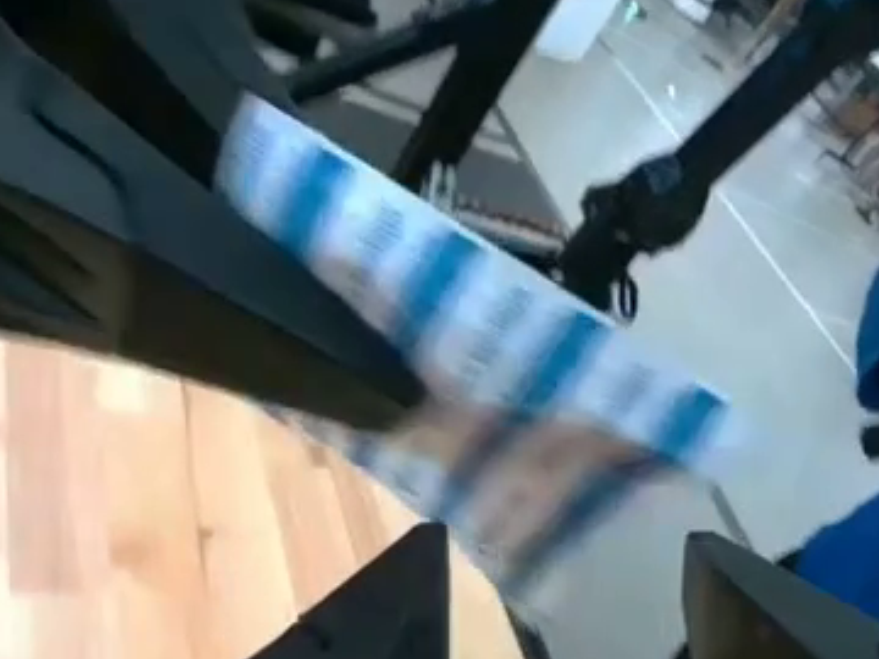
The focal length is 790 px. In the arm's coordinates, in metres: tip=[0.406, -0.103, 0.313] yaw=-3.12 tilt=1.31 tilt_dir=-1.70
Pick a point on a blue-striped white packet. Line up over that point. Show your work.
Blue-striped white packet: pixel (560, 418)
Spot straight below the gripper: (578, 563)
Error right in the picture: about -0.013 m
Error up in the picture: about 0.005 m
Picture right, in the arm's axes = (cos(yaw), sin(yaw)) = (cos(-3.12), sin(-3.12)) = (-1.000, -0.022)
Picture up, in the arm's axes = (-sin(yaw), cos(yaw)) = (0.022, -1.000)
Move = error right * picture right + error up * picture up = -0.013 * (-1.000, -0.022) + 0.005 * (0.022, -1.000) = (0.013, -0.005) m
New position = tip + move = (0.406, -0.103) + (0.013, -0.005) = (0.419, -0.108) m
Distance to move = sqrt(0.013^2 + (-0.005)^2) = 0.014 m
Already lined up (within 0.02 m)? 0.014 < 0.02, so yes
